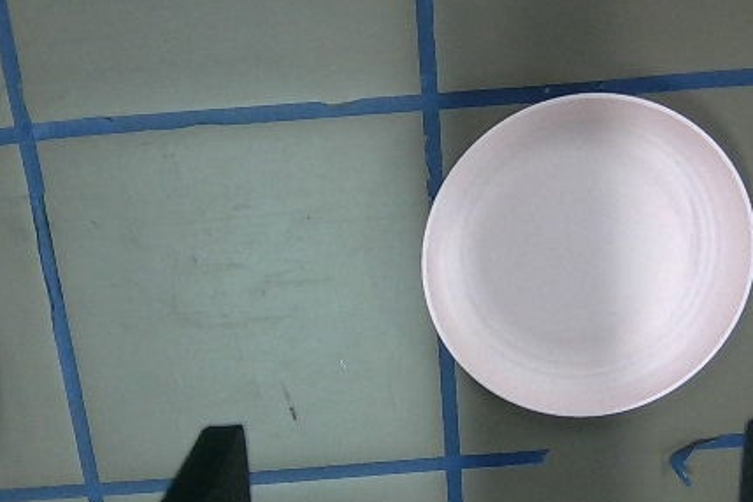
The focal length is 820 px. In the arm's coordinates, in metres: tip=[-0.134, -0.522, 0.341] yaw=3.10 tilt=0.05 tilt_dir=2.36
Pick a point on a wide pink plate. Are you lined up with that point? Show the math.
Wide pink plate: at (588, 239)
Where the gripper would land: (445, 180)
Gap right in the image ≈ 0.087 m
Gap up in the image ≈ -0.042 m
Image right, in the arm's axes = (cos(yaw), sin(yaw)) = (cos(3.10), sin(3.10)) = (-0.999, 0.042)
Image up, in the arm's axes = (-sin(yaw), cos(yaw)) = (-0.042, -0.999)
Move = gap right × image right + gap up × image up = 0.087 × (-0.999, 0.042) + (-0.042) × (-0.042, -0.999) = (-0.085, 0.046) m
New position = tip + move = (-0.134, -0.522) + (-0.085, 0.046) = (-0.219, -0.476) m
Distance to move = √((-0.085)² + 0.046²) = 0.097 m
Lined up (within 0.02 m)? 0.097 ≥ 0.02, so no
